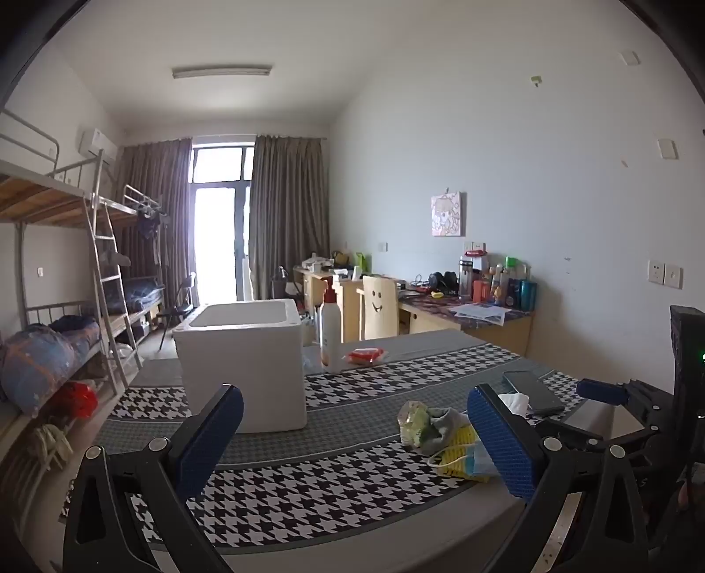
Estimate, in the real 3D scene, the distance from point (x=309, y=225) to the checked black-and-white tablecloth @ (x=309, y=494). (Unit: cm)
398.7

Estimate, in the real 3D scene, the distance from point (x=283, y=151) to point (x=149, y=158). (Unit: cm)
213.0

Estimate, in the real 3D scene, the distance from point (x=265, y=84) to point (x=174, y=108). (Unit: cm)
138.7

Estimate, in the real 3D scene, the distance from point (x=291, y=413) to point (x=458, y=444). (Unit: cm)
23.1

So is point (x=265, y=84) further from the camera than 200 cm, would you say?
yes

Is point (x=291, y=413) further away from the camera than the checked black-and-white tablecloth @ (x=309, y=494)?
yes

